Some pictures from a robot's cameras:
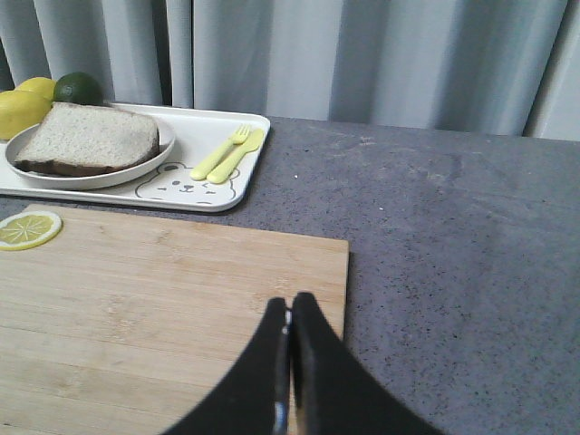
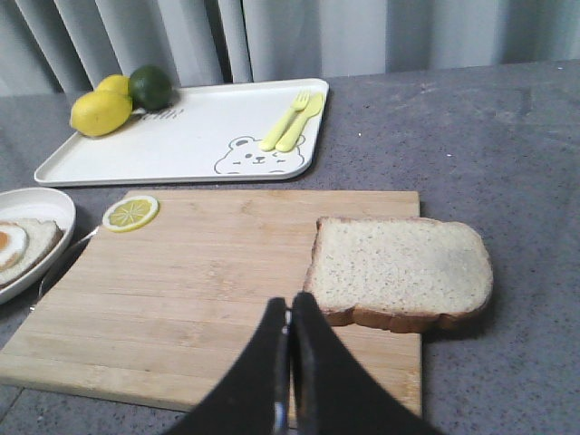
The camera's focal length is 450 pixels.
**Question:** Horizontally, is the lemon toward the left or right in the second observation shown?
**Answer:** Left.

